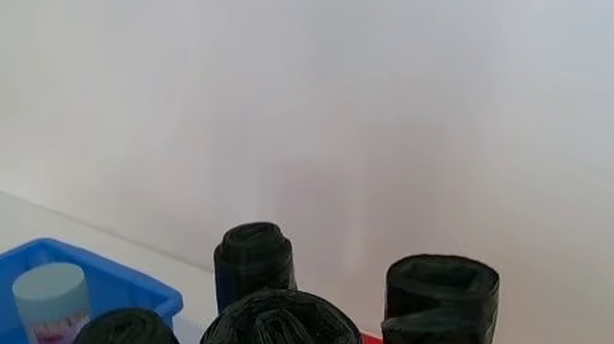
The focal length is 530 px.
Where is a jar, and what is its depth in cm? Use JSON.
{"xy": [51, 308], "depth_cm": 36.4}
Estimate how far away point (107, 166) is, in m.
0.588
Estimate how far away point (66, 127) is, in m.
0.604
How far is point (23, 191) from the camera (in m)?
0.712
